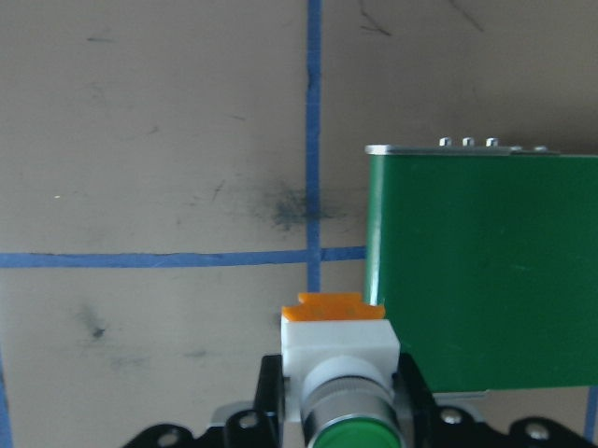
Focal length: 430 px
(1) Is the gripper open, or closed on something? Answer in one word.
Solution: Closed
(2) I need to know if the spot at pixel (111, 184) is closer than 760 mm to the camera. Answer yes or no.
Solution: yes
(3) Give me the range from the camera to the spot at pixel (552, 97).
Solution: 321 mm
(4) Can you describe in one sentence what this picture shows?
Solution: A black gripper holds a white part with an orange end and a round green cap, above a scuffed greyish surface marked with blue lines, next to a green box-like object with a metal edge.
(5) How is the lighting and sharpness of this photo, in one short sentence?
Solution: The lighting is rather dim, and the picture is slightly soft.
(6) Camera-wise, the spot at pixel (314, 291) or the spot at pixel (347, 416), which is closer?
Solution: the spot at pixel (347, 416)
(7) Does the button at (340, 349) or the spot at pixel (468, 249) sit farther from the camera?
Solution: the spot at pixel (468, 249)
